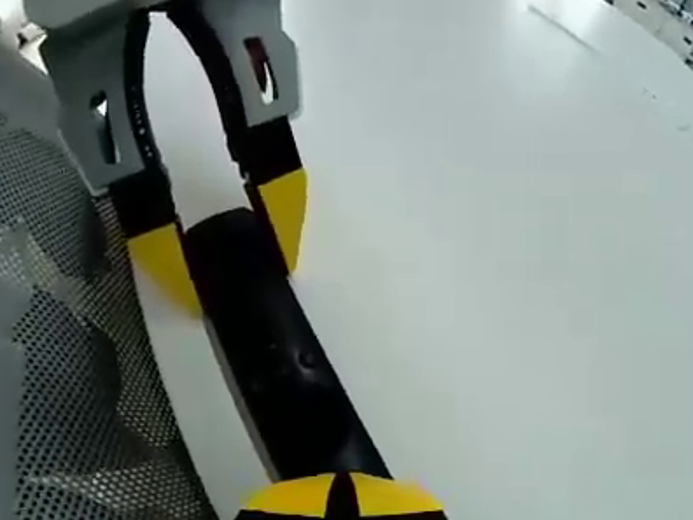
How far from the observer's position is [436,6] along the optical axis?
370mm

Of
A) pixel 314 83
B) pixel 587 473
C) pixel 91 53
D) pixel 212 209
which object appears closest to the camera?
pixel 91 53

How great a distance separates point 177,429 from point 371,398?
8.9 cm

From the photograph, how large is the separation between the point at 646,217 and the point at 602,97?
0.569 ft

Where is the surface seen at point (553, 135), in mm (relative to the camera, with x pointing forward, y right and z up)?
(244, 159, 101)

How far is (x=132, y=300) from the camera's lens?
169 millimetres

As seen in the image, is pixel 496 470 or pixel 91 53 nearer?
pixel 91 53

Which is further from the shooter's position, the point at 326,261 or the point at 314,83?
the point at 314,83

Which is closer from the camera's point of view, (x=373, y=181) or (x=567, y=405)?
(x=567, y=405)

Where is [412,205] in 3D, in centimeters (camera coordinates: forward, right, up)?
(19.8, 3.5, 3.0)

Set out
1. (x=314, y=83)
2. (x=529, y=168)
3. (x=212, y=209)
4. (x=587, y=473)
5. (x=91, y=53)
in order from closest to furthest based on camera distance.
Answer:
1. (x=91, y=53)
2. (x=587, y=473)
3. (x=212, y=209)
4. (x=529, y=168)
5. (x=314, y=83)

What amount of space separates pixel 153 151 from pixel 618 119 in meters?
0.388

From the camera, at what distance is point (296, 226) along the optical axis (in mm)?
151

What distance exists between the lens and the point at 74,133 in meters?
0.095

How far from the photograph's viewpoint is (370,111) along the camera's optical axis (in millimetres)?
240

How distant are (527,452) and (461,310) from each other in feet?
0.241

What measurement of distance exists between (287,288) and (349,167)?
0.294 feet

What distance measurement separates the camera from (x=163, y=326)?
0.159 meters

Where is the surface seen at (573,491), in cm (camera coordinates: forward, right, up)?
(12.2, 10.6, -10.2)

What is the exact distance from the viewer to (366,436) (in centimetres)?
12.7

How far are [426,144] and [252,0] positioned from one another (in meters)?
0.147

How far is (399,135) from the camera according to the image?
8.95 inches

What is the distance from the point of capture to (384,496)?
82 mm
